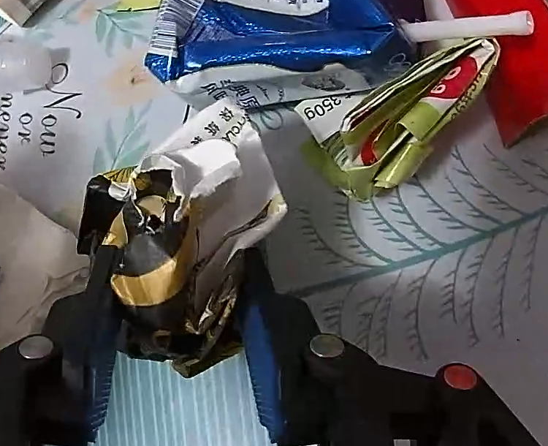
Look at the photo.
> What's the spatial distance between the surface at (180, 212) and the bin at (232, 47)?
This photo doesn't show any bin.
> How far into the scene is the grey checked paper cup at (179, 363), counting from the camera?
The camera can't see the grey checked paper cup from here.
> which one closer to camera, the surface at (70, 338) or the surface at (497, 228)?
The surface at (70, 338).
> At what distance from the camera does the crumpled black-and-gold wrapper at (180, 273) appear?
Approximately 0.103 metres.
